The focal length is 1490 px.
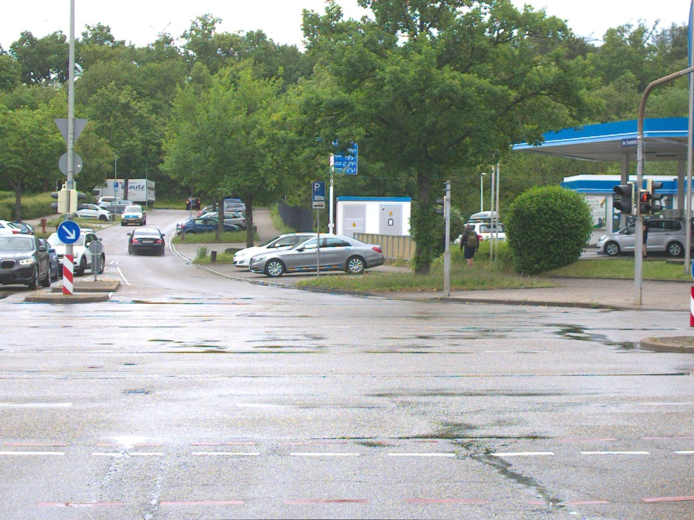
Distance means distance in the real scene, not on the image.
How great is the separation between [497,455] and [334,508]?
8.54ft

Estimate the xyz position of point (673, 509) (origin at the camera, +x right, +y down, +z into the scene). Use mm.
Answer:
(1902, 1445, 8695)

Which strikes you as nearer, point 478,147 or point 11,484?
point 11,484

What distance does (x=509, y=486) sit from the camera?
946cm

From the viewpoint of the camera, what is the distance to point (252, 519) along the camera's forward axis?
26.8 feet

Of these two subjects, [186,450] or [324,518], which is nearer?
[324,518]

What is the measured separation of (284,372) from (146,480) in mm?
7738

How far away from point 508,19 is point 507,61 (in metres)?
1.27

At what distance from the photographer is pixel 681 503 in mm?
8978

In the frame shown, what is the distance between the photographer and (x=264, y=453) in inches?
426

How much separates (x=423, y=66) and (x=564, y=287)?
291 inches

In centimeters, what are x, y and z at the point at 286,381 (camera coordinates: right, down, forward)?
(-66, 130, 1599)

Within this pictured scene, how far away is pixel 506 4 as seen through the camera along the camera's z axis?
44.2m

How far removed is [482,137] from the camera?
44.9m

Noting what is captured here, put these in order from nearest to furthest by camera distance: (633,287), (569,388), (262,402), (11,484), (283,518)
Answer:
(283,518) < (11,484) < (262,402) < (569,388) < (633,287)

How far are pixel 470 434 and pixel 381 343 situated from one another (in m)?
10.4

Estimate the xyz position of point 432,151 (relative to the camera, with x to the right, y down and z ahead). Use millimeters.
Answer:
(2580, -3248, 45007)

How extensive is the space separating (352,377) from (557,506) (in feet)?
26.6

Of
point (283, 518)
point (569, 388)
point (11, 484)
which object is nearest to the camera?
point (283, 518)

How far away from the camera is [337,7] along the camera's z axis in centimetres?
4476

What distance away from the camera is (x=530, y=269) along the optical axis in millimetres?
49352

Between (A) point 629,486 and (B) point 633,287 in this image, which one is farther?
(B) point 633,287

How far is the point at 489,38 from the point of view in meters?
43.2
